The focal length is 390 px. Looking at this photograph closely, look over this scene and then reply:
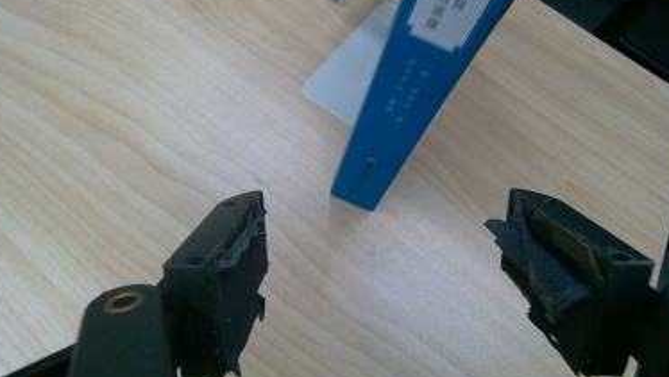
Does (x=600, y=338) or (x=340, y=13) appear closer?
(x=600, y=338)

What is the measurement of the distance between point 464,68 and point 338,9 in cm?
20.9

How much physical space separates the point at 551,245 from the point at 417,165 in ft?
0.578

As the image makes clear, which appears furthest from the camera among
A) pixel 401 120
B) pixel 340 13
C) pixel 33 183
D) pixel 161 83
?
pixel 340 13

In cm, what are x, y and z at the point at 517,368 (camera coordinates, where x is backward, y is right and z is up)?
(-20.4, 9.9, -9.7)

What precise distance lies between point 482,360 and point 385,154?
0.122 metres

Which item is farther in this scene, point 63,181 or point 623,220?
point 623,220

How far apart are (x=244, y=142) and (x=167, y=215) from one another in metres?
0.061

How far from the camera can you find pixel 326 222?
22.2 centimetres

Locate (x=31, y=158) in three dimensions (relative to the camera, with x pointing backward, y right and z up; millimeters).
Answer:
(-208, -158, 16)

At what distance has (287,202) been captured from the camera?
22.3cm

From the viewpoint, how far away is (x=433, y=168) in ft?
0.832

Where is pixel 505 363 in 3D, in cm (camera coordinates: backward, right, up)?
(-20.4, 9.2, -9.4)

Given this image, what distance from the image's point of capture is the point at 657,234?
26.3 cm

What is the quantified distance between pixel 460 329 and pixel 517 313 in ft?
0.126

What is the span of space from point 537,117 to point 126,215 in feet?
0.949

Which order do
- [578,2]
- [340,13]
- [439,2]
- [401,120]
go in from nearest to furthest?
[439,2] < [401,120] < [340,13] < [578,2]

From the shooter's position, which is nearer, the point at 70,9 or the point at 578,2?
the point at 70,9

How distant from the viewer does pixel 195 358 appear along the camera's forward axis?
0.071 metres

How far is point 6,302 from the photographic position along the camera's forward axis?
0.176 m

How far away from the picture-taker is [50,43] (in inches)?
9.59

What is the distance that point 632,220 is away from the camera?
265 millimetres

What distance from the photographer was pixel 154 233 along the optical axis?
20.2 cm
